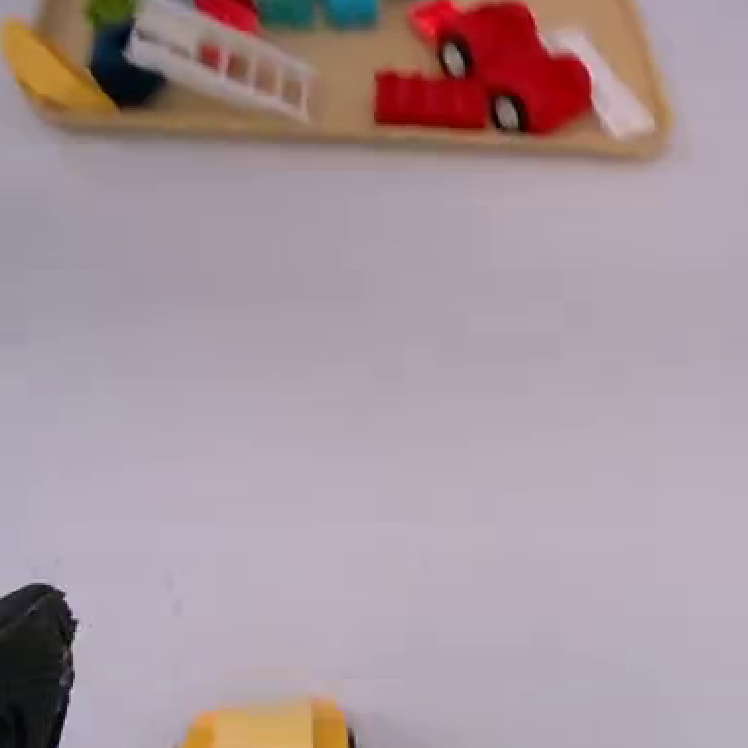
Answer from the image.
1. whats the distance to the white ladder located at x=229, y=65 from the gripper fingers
Around 39.9 cm.
